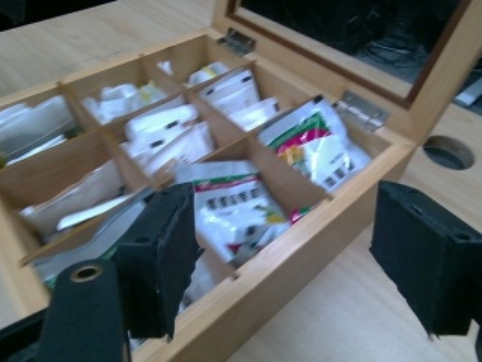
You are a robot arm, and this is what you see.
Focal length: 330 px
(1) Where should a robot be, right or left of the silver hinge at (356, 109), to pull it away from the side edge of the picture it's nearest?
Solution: left
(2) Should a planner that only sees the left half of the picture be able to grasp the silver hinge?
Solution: no
